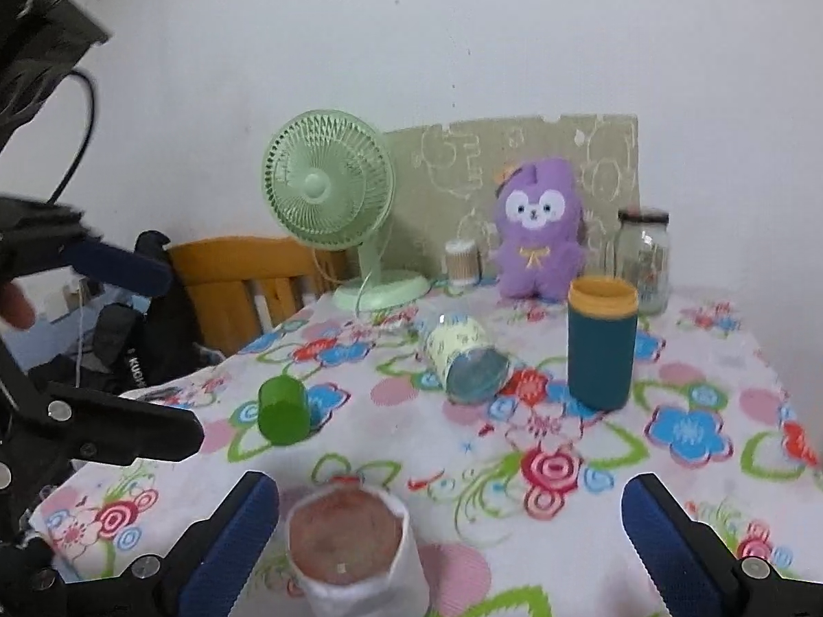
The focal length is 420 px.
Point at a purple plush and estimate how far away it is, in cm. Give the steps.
Position in the image: (538, 209)
Opposite edges: (497, 229), (578, 229)
Apparent size = 578 - 497 = 81 px
True size ~ 12.2 cm
Distance = focal length * true size / apparent size = 420 * 12.2 / 81 = 63.3 cm
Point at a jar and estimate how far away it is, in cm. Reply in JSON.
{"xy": [641, 243], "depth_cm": 50.4}
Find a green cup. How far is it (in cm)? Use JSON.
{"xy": [282, 398], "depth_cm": 34.7}
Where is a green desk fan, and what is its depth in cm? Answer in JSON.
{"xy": [328, 175], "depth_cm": 53.1}
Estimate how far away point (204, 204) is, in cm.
90.1
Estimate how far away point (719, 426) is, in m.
0.31
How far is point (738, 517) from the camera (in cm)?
22.4
